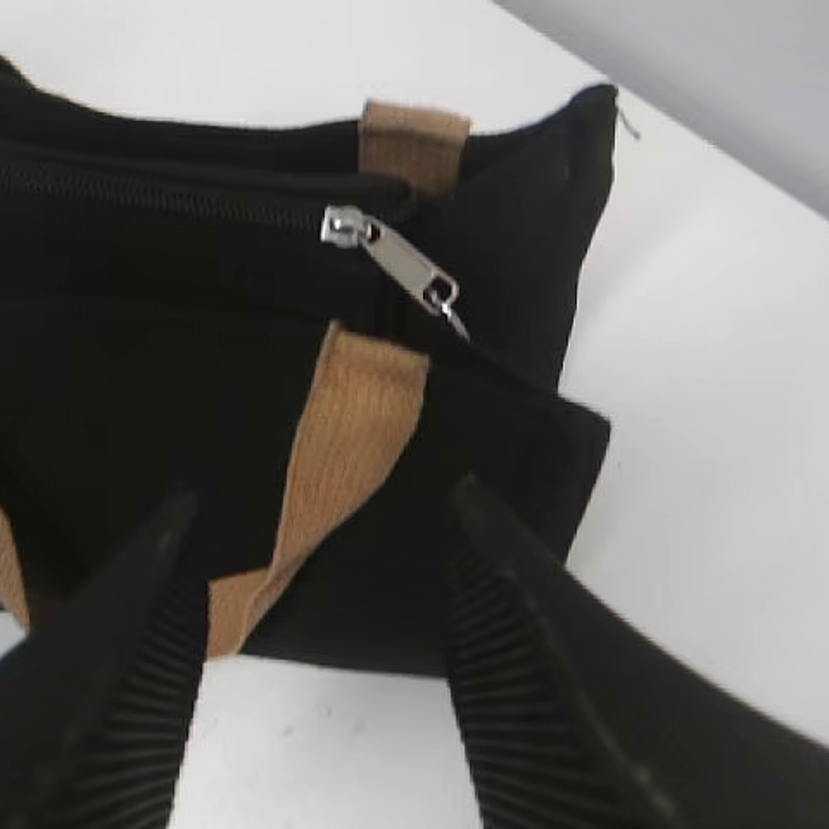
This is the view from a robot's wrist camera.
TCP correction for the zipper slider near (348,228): right 0.6 cm, up 2.8 cm
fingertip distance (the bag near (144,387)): 9.5 cm
